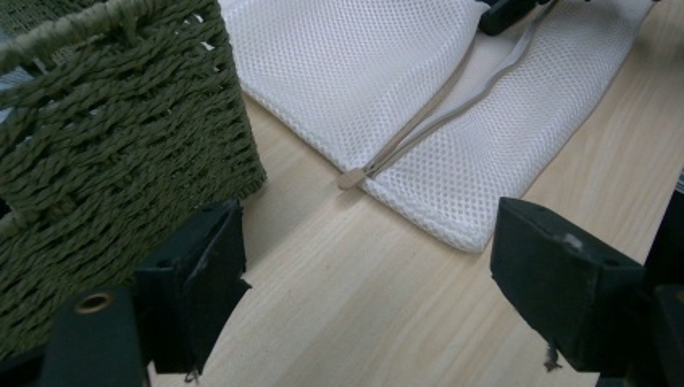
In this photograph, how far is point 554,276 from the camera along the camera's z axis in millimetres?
74

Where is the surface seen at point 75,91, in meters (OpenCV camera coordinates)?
(-0.079, -0.031, 0.103)

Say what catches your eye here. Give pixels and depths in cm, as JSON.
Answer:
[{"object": "drawstring", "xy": [436, 121], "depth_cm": 23.3}]

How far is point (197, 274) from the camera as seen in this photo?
2.80 inches

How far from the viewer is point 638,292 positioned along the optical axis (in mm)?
63

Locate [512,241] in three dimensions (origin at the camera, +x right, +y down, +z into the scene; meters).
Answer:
(0.043, 0.012, 0.088)

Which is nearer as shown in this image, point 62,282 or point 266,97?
point 62,282

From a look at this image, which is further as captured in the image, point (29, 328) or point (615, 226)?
point (615, 226)

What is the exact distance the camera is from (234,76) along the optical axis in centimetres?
14.5

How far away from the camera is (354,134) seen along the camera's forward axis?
225mm

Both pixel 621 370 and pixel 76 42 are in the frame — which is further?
pixel 76 42

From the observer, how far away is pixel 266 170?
0.709 feet

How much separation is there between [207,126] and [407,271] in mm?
121

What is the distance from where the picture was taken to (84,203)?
124mm

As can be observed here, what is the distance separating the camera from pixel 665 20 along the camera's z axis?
1.096 ft

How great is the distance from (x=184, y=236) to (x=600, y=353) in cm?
8.8

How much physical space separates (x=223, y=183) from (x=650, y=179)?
0.874ft

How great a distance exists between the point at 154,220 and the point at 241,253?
8.2 cm
